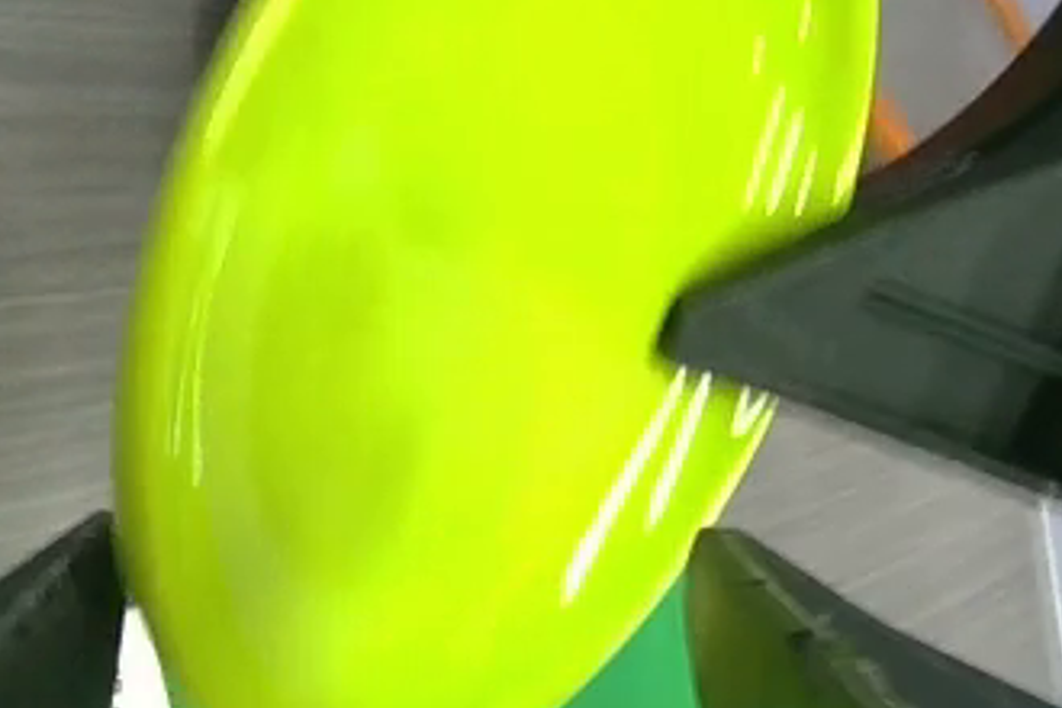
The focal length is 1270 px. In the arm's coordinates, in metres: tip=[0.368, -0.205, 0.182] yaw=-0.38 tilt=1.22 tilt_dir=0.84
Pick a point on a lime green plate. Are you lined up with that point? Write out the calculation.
Lime green plate: at (548, 69)
Spot straight below the gripper: (318, 553)
Gap right in the picture ≈ 0.019 m
Gap up in the picture ≈ 0.065 m
Picture right, in the arm's axes = (cos(yaw), sin(yaw)) = (cos(-0.38), sin(-0.38)) = (0.929, -0.371)
Picture up, in the arm's axes = (-sin(yaw), cos(yaw)) = (0.371, 0.929)
Move = gap right × picture right + gap up × picture up = 0.019 × (0.929, -0.371) + 0.065 × (0.371, 0.929) = (0.042, 0.053) m
Target = tip + move = (0.368, -0.205) + (0.042, 0.053) = (0.410, -0.152) m
Length of the move = √(0.042² + 0.053²) = 0.068 m
Lined up (within 0.02 m)? 0.068 ≥ 0.02, so no
